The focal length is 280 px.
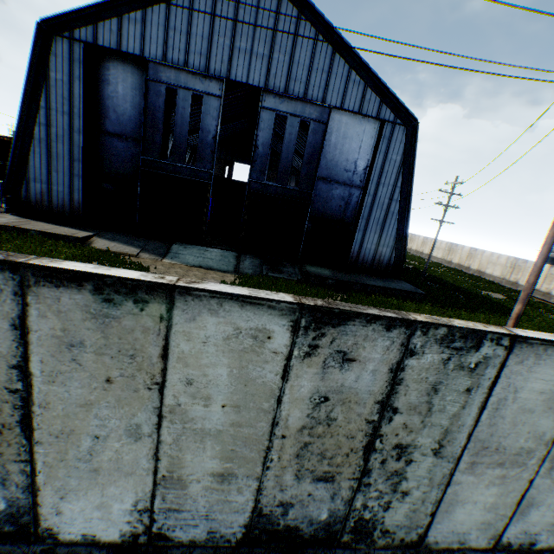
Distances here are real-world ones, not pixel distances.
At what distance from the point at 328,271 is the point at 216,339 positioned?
17533 mm

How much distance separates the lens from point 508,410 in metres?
3.37

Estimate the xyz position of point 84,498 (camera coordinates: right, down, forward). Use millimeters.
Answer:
(-2161, 2481, 3107)

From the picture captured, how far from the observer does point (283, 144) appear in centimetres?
1839

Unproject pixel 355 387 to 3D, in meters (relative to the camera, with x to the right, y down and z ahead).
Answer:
(0.86, 1.21, 3.05)

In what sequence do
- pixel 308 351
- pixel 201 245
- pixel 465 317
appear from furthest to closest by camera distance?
pixel 201 245 → pixel 465 317 → pixel 308 351

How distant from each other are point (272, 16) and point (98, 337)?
21307 millimetres

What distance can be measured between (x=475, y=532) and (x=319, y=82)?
21188mm

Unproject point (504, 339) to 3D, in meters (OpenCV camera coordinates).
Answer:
(2.52, 0.69, 3.07)

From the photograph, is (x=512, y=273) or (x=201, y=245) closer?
(x=201, y=245)

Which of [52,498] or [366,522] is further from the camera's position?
[366,522]

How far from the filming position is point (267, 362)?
2852 millimetres

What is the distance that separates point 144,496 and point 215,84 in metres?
20.1

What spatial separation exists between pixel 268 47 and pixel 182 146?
8016 mm

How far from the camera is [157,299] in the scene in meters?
2.55

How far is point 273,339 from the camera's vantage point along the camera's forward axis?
2.79m

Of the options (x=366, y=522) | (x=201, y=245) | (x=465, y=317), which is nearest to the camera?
(x=366, y=522)

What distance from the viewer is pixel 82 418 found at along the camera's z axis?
111 inches

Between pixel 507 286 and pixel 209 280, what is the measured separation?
120 ft

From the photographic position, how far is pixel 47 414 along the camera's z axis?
9.09 ft

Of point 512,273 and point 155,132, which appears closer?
point 155,132

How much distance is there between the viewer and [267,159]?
60.8 ft

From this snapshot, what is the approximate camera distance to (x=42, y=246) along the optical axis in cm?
1384
